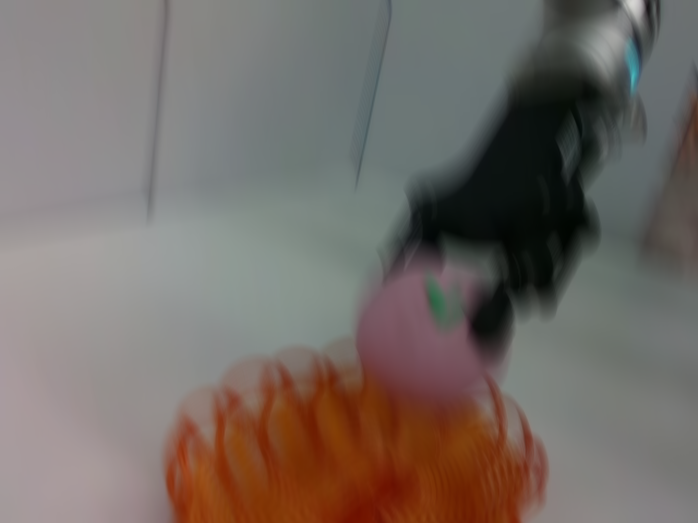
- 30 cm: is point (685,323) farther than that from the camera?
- Yes
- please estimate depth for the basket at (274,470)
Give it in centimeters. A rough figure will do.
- 27 cm
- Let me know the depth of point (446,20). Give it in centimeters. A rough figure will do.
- 79 cm
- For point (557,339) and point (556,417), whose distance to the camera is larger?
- Point (557,339)
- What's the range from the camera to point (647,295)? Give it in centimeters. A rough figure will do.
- 63 cm
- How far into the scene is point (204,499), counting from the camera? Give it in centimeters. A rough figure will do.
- 24 cm
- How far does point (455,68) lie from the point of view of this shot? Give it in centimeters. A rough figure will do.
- 80 cm
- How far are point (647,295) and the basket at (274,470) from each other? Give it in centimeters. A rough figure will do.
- 47 cm
